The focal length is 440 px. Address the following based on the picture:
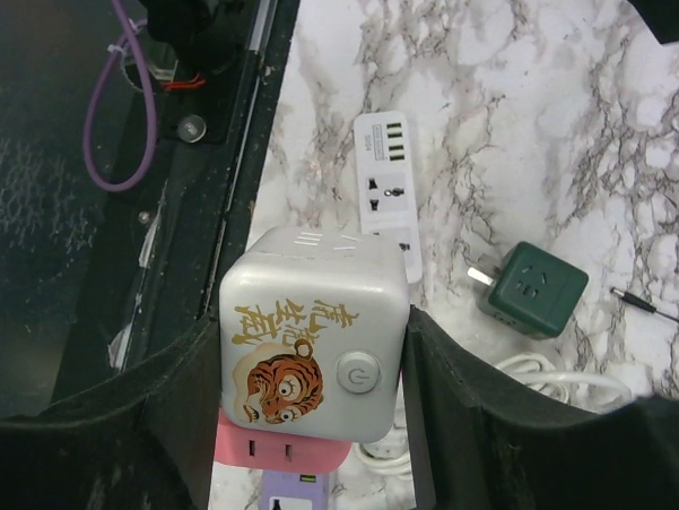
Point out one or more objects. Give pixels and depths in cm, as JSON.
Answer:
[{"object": "white cube", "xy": [315, 290], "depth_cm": 12.7}]

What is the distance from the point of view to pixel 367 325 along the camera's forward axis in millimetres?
128

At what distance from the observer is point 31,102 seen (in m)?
0.49

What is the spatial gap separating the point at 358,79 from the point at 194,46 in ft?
0.53

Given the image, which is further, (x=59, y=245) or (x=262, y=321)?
(x=59, y=245)

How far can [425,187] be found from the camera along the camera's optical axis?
1.358 feet

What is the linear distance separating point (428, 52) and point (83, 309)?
0.42m

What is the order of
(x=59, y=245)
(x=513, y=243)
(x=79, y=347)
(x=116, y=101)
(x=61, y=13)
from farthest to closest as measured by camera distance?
(x=61, y=13)
(x=116, y=101)
(x=59, y=245)
(x=79, y=347)
(x=513, y=243)

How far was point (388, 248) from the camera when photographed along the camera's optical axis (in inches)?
6.35

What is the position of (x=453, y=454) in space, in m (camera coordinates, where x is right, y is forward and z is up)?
(0.020, 0.076, -0.035)

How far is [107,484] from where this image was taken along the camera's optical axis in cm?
6.1

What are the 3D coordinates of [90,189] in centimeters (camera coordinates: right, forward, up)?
(-25.6, 45.5, 6.7)

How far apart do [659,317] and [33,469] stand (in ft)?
1.43

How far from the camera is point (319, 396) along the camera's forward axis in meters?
0.14

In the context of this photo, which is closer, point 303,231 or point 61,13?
point 303,231

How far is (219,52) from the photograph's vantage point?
17.36 inches

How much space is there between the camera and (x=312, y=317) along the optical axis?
0.423 feet

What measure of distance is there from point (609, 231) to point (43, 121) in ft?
1.90
